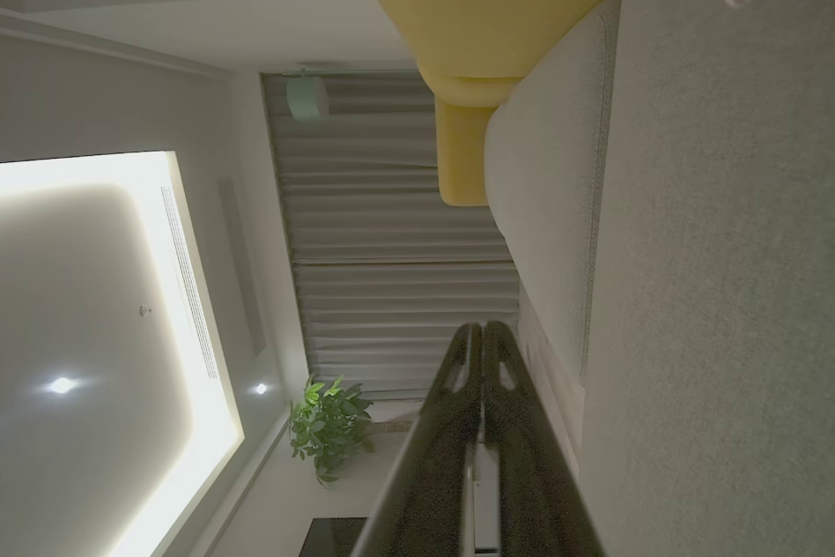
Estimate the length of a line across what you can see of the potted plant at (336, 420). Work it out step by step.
True size ≈ 72.5 cm
Endpoints: (294, 454), (364, 399)
Size in the image = √((364 − 294)² + (454 − 399)²) = 89 px
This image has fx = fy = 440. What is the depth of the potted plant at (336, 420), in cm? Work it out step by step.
Distance = focal length × true size / size in the image = 440 × 72.5 / 89 = 358.4 cm
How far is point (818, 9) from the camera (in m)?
0.14
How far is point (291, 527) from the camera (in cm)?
300.1
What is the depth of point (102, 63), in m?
2.17
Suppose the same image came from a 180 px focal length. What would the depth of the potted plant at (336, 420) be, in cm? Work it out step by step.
Distance = focal length × true size / size in the image = 180 × 72.5 / 89 = 146.6 cm
